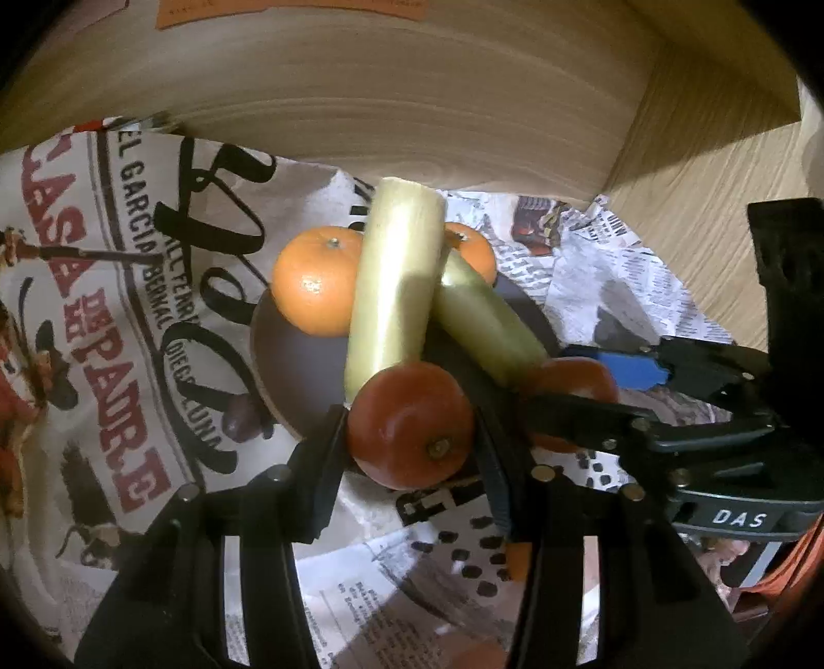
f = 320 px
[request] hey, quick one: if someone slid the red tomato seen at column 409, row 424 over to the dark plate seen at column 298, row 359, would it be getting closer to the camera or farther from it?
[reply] Farther.
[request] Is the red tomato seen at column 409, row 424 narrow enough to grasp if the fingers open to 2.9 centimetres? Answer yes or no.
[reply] No.
